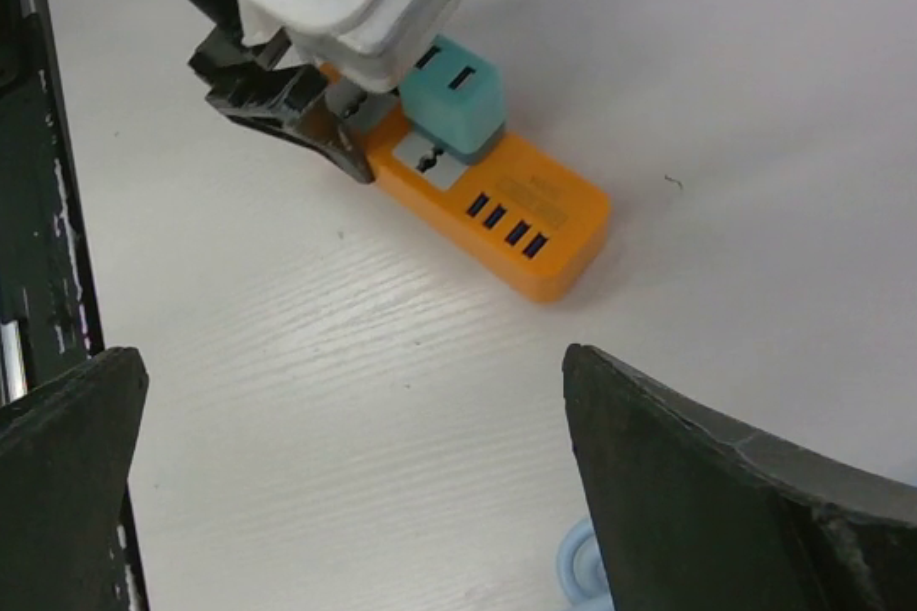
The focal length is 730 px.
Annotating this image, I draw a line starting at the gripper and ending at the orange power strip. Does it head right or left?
right
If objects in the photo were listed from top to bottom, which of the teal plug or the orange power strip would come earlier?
the teal plug
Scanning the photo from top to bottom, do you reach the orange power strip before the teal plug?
no
